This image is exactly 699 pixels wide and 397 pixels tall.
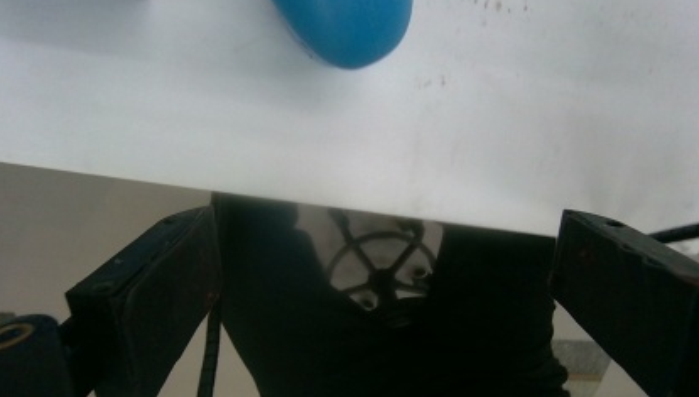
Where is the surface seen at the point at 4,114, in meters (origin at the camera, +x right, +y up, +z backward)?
(-0.255, 0.062, -0.269)

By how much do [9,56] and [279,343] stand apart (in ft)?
1.238

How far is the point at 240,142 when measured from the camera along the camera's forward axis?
0.296m

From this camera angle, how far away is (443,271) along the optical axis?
0.483 metres

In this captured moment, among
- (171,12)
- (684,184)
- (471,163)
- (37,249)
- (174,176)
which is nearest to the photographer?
(171,12)

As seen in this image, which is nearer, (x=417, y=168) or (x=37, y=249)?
(x=417, y=168)

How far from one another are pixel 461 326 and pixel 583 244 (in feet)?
1.399

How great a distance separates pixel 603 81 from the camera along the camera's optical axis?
31.9cm

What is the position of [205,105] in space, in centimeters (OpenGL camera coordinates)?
(-11.2, 7.2, -28.3)

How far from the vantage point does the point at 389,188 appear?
32.5 centimetres

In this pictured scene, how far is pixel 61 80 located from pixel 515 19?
349 mm

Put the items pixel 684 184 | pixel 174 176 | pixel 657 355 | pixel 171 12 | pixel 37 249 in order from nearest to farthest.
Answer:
pixel 657 355 → pixel 171 12 → pixel 174 176 → pixel 684 184 → pixel 37 249

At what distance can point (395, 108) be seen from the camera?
0.305 m

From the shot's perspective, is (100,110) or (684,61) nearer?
(100,110)

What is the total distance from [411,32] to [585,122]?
0.596ft

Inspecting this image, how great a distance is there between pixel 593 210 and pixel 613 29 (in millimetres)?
165

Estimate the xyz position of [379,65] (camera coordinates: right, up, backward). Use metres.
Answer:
(0.023, 0.106, -0.291)

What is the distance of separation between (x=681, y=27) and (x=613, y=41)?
2.32 inches

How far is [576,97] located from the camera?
321 mm

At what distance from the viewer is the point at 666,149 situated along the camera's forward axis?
1.152 feet

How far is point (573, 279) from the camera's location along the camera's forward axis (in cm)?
8.8

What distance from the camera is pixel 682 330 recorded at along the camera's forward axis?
0.062 meters

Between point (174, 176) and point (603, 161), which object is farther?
point (603, 161)
